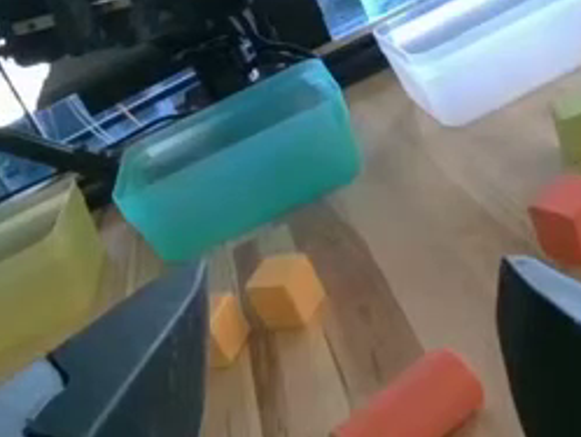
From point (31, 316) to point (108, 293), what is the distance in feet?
0.191

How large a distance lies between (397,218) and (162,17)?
0.233 metres

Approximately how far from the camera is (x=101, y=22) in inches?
21.94

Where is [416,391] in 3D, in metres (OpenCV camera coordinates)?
(0.052, 0.070, 0.317)

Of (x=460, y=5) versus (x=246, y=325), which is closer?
(x=246, y=325)

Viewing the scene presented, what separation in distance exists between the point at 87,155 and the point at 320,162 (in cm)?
28.9

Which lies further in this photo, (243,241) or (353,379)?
(243,241)

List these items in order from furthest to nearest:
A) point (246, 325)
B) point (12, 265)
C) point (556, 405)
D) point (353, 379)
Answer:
point (12, 265) > point (246, 325) > point (353, 379) > point (556, 405)

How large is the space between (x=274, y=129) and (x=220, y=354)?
0.175 m

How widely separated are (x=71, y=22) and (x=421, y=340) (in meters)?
0.348

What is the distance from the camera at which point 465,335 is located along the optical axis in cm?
37.6

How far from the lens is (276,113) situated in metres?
0.661

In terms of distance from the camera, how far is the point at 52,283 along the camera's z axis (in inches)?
22.04

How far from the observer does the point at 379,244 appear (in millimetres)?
481

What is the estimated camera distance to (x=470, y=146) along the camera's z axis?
1.762 ft

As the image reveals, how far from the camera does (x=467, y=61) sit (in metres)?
0.543

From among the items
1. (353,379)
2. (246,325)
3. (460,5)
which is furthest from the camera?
(460,5)

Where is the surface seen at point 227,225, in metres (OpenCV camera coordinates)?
(-0.047, 0.004, 0.572)

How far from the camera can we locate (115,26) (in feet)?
1.829

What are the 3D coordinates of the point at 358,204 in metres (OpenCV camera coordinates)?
(0.048, -0.011, 0.536)

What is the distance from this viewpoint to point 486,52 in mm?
542

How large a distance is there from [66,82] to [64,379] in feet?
3.435

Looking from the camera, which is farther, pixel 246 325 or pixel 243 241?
pixel 243 241
